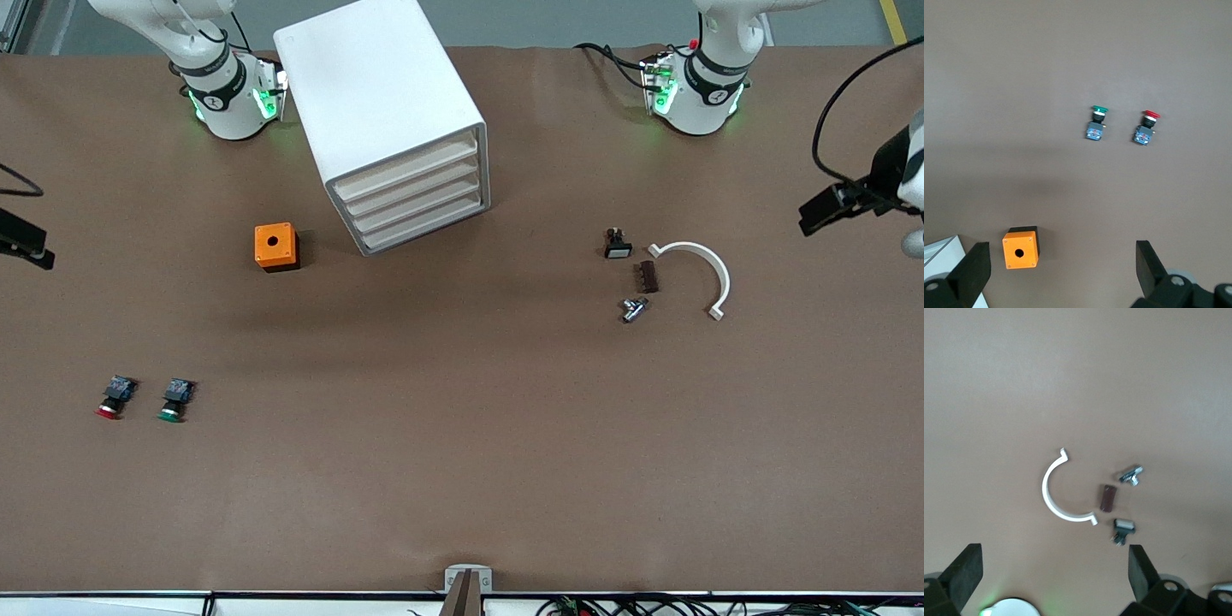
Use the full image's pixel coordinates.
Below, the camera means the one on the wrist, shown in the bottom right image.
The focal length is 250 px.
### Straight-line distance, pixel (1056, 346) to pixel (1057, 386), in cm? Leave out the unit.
8.3

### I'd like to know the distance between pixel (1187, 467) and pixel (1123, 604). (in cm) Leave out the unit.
40.6

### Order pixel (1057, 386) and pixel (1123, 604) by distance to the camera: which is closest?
pixel (1057, 386)

